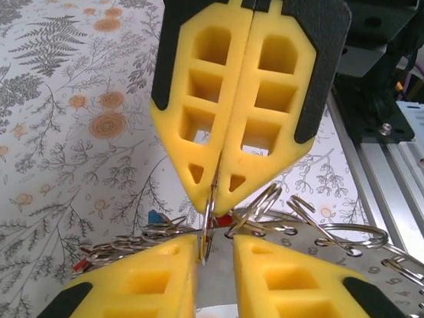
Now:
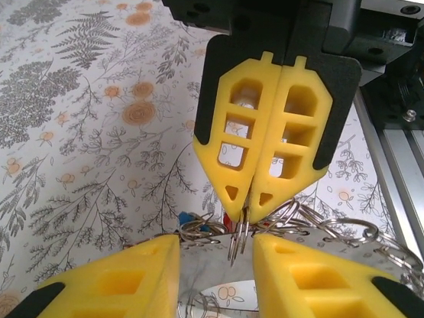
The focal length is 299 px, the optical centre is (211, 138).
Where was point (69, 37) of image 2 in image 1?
[29, 42]
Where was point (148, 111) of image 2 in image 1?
[118, 123]
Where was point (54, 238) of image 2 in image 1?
[5, 271]
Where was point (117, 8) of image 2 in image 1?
[84, 13]
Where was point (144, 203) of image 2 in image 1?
[113, 226]
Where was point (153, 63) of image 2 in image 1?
[124, 72]
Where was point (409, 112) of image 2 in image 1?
[385, 126]
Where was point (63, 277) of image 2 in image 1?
on the gripper
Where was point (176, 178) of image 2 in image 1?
[148, 197]
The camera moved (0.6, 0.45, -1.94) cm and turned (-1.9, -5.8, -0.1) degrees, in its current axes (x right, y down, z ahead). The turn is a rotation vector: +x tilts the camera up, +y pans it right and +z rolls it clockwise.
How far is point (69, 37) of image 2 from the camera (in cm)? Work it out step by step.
Match in image 1: (29, 42)
Lens distortion: small
Without the rotation = (29, 42) rotated by (1.9, 5.8, 0.1) degrees = (67, 36)
Parallax in x = 67 − 69 = -2 px, too small to triangulate
Estimated depth ≈ 46.1 cm
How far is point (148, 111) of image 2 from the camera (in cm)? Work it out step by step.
Match in image 1: (118, 123)
Lens distortion: small
Without the rotation = (118, 123) rotated by (1.9, 5.8, 0.1) degrees = (150, 113)
Parallax in x = 150 − 148 = 2 px, too small to triangulate
Estimated depth ≈ 35.5 cm
